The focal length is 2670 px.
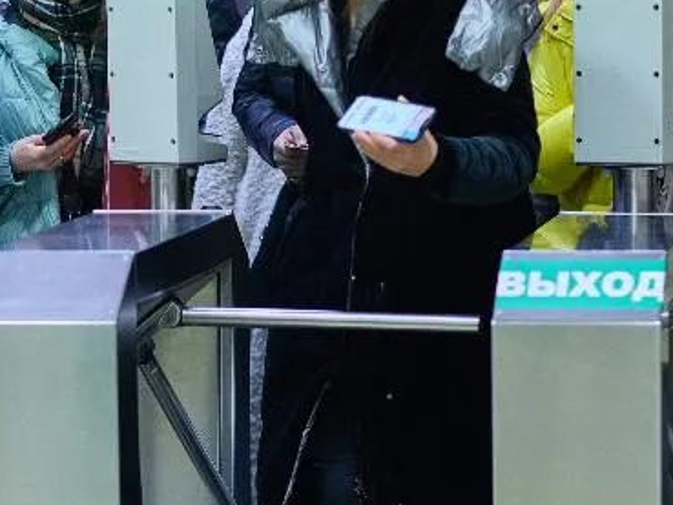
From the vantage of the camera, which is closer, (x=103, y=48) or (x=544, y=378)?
(x=544, y=378)

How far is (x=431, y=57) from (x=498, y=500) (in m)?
0.77

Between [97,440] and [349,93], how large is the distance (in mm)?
775

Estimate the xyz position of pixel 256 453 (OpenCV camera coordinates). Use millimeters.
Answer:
(-151, 378, 5023)

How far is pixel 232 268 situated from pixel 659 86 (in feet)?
2.66

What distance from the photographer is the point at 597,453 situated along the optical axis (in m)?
3.57

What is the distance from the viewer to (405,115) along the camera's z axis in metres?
3.71

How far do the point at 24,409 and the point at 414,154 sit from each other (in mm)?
673

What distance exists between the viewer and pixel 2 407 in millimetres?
3584

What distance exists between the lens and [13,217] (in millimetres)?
4894

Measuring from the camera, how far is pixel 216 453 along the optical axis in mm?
4450

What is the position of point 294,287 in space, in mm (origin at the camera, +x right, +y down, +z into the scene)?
(-66, 54, 4198)

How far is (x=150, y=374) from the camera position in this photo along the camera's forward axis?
3956 millimetres

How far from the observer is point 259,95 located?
424 centimetres

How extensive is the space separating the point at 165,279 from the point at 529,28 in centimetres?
68

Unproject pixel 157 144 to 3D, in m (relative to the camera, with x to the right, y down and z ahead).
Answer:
(-0.28, -0.17, 4.15)

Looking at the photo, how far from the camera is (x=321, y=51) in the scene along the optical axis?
4.06 meters

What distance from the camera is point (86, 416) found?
3.57 meters

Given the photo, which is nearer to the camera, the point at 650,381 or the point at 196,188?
the point at 650,381

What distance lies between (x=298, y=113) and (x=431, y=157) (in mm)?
362

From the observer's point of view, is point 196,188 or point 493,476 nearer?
point 493,476
